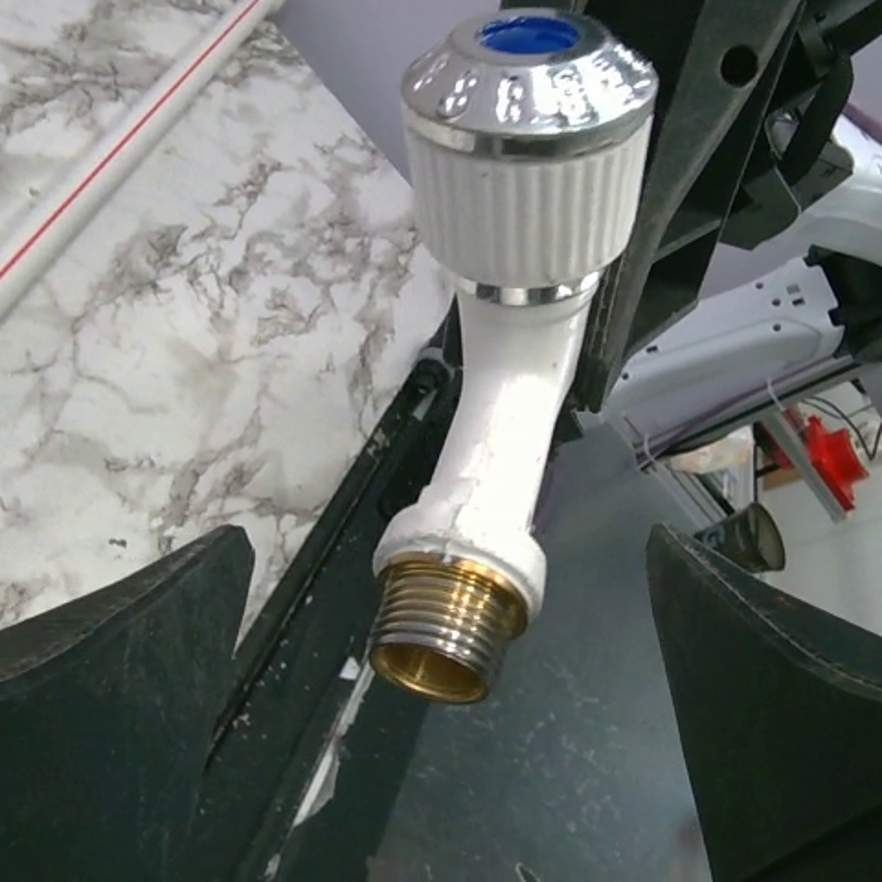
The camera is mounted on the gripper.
- How far does the grey ribbed knob near <530, 109> sit to either side of the jaws?
- 1.3 centimeters to the right
- Tell me the along-axis distance from the gripper's tips to the grey ribbed knob near <530, 109>.
- approx. 1.5 centimeters
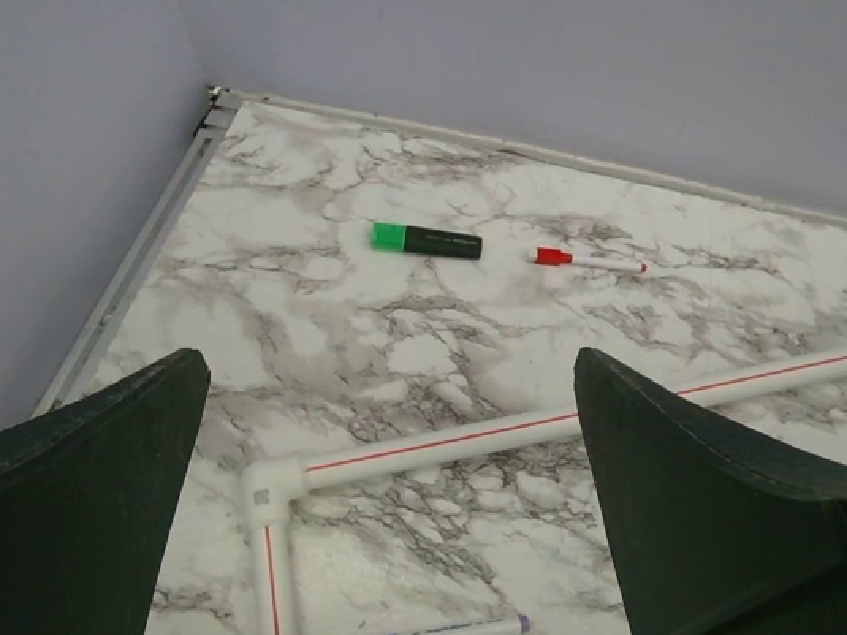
- How far does the thin marker near <456, 634> sit to either side of the jaws?
- 3.3 centimeters to the right
- Tell me the along-axis distance from the gripper's tips to the thin marker near <456, 634>.
- approx. 0.7 centimeters
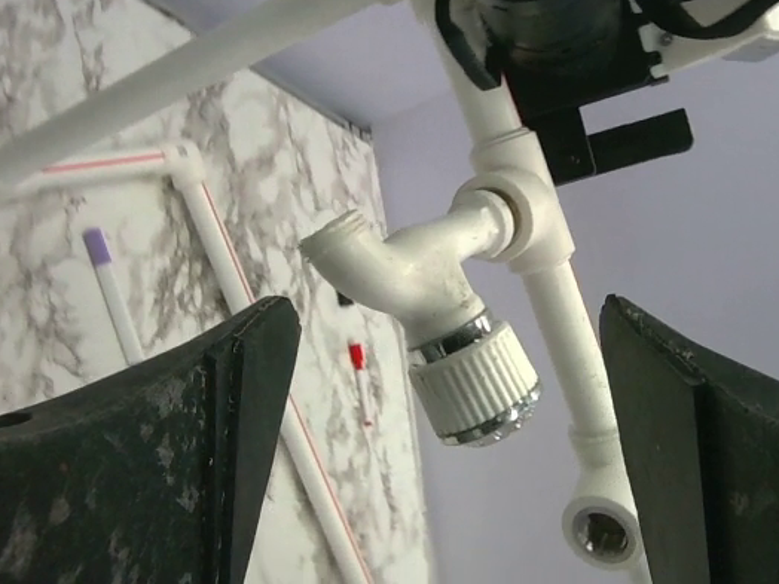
- How far does the white plastic pipe socket near <474, 382> sit to either side of the jaws?
- 0.8 centimeters to the right
